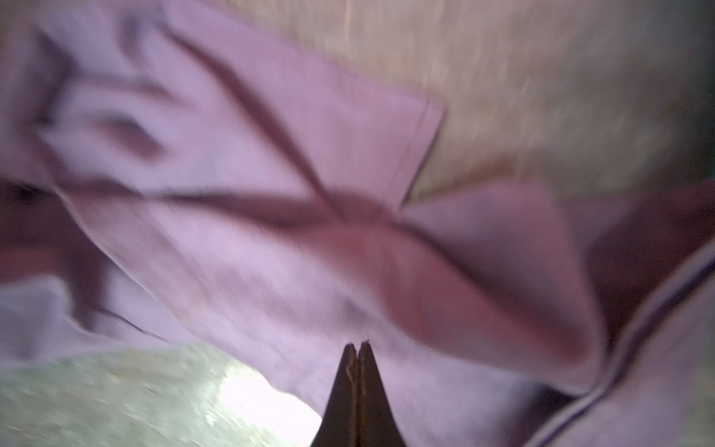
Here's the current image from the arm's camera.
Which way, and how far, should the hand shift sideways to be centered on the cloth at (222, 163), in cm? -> 9.9 centimeters left.
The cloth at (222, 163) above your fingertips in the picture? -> Yes.
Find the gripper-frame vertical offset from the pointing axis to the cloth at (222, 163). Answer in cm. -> 4.0 centimeters up.
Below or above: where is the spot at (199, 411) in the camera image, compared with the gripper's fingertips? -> Below.
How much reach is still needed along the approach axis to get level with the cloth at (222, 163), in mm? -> 120 millimeters.
